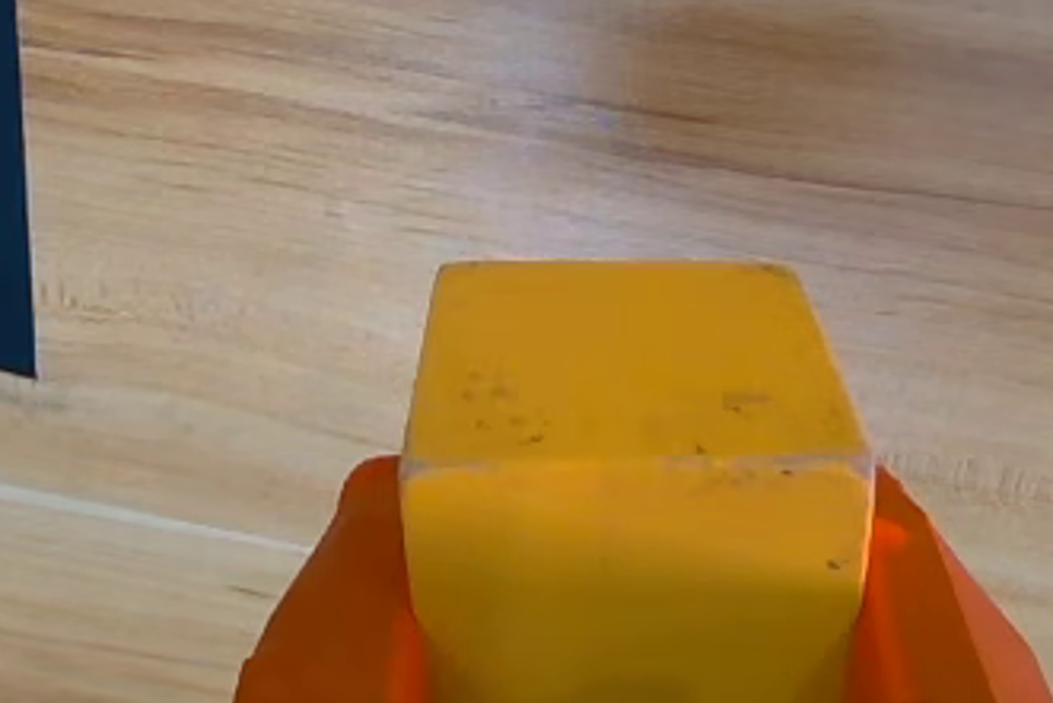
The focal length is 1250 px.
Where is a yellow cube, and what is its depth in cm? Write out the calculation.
Location: (637, 475)
Opposite edges: (405, 526), (866, 526)
Size in pixels = 866 - 405 = 461 px
Actual size ≈ 4.1 cm
Distance from the camera = focal length · actual size / size in pixels = 1250 · 4.1 / 461 = 11.1 cm
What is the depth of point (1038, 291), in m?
0.217
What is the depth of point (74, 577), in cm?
27.6
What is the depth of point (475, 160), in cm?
22.0
